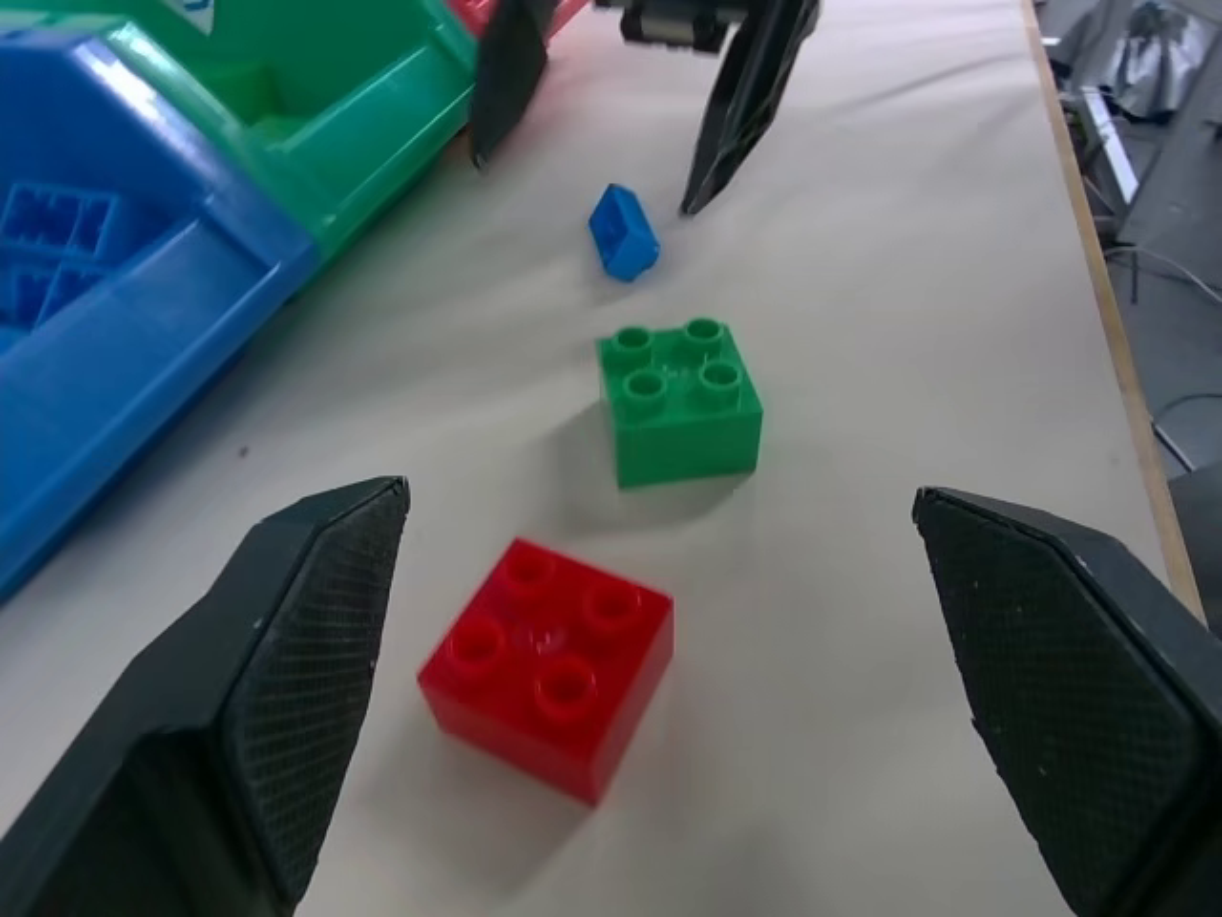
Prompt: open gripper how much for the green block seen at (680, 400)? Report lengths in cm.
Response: Around 3.3 centimetres

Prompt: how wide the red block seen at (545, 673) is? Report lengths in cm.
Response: Around 3.5 centimetres

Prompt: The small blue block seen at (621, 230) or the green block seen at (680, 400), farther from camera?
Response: The small blue block

